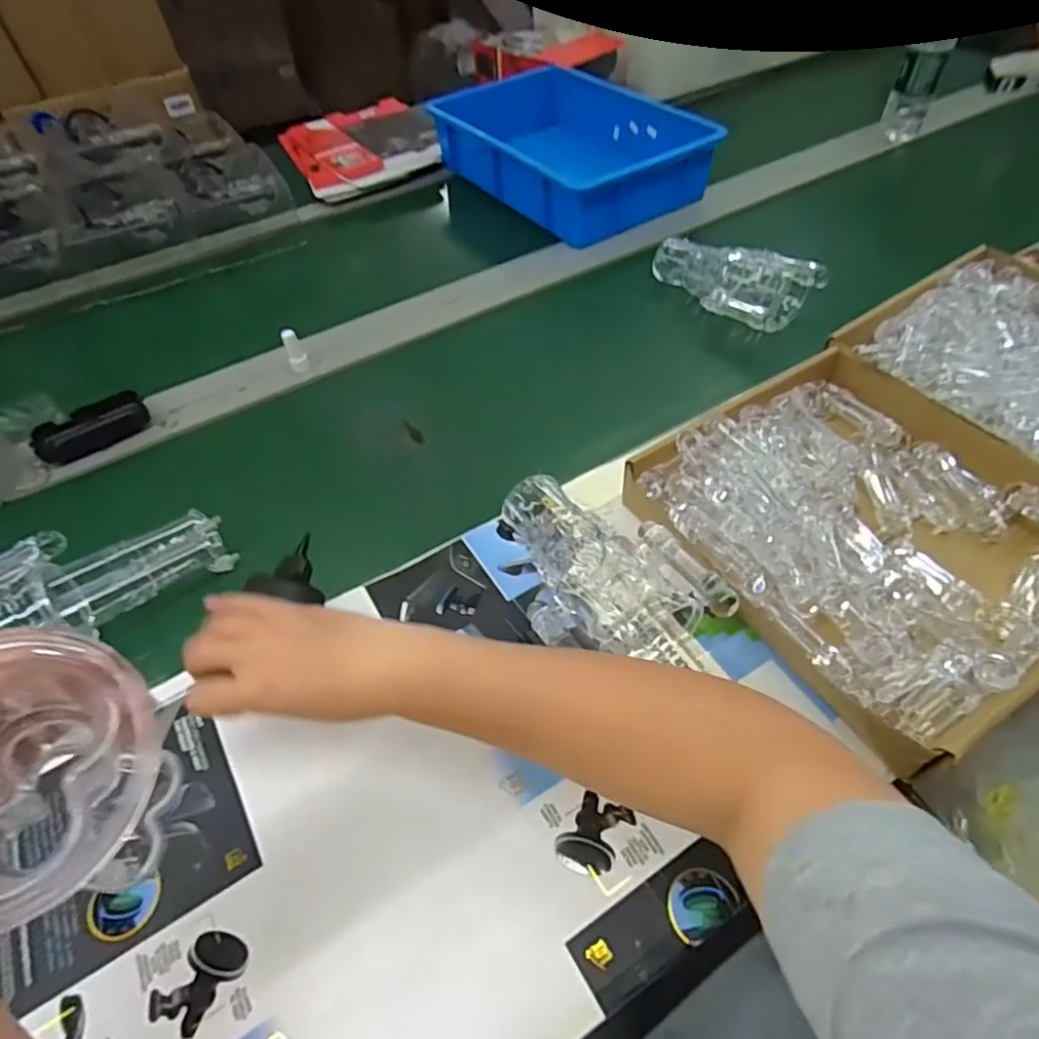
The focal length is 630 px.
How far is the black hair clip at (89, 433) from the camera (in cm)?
67.2
